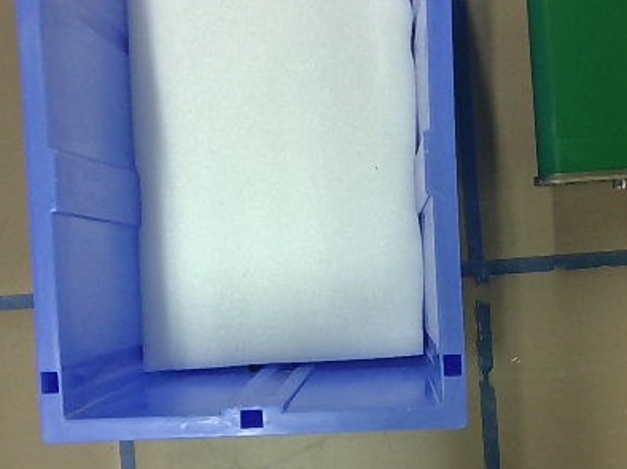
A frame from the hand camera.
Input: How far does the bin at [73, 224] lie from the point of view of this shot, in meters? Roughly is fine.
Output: 0.38
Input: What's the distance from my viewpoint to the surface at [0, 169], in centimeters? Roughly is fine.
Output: 50
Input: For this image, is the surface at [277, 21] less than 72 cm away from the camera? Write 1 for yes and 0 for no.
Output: 1
